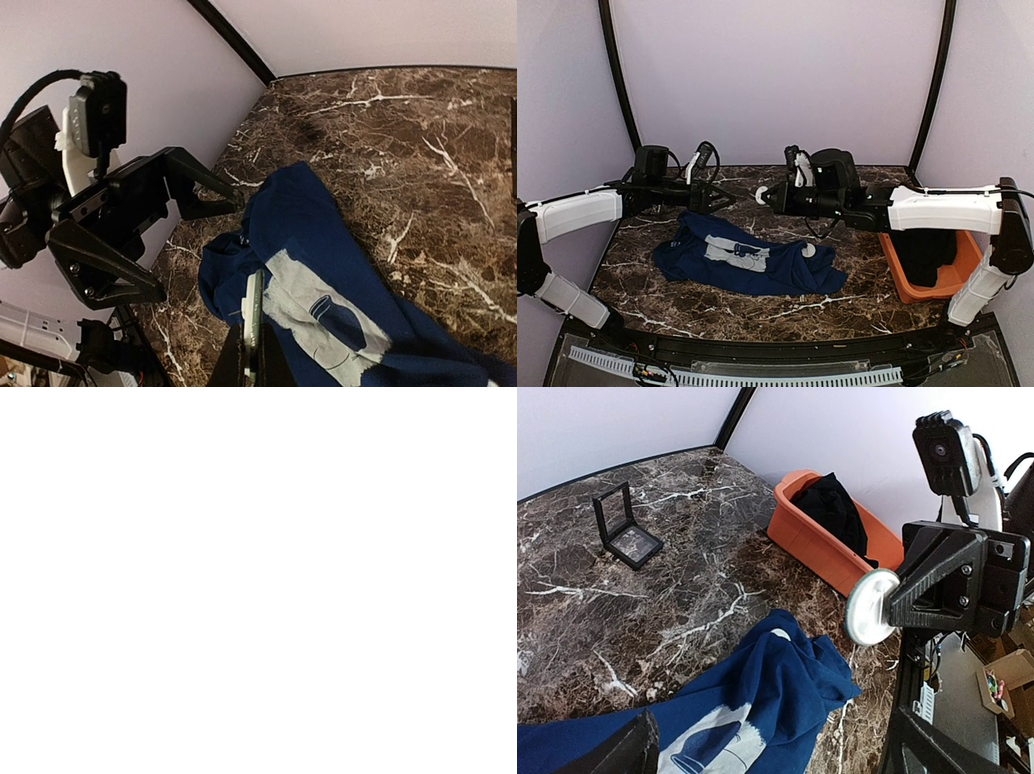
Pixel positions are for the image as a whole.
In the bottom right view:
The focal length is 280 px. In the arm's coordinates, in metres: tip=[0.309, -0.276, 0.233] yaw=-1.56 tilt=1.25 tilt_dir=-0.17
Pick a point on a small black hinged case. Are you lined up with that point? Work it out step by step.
Small black hinged case: pixel (626, 529)
Going straight down, the gripper lands at: (682, 765)
Gap right in the picture ≈ -0.147 m
Gap up in the picture ≈ 0.311 m
Picture right, in the arm's axes = (cos(yaw), sin(yaw)) = (cos(-1.56), sin(-1.56)) = (0.011, -1.000)
Picture up, in the arm's axes = (-sin(yaw), cos(yaw)) = (1.000, 0.011)
Move = gap right * picture right + gap up * picture up = -0.147 * (0.011, -1.000) + 0.311 * (1.000, 0.011) = (0.309, 0.150) m
Goal = tip + move = (0.309, -0.276) + (0.309, 0.150) = (0.618, -0.126) m
Distance to move = sqrt(0.309^2 + 0.150^2) = 0.343 m
Lined up (within 0.02 m)? 0.343 >= 0.02, so no
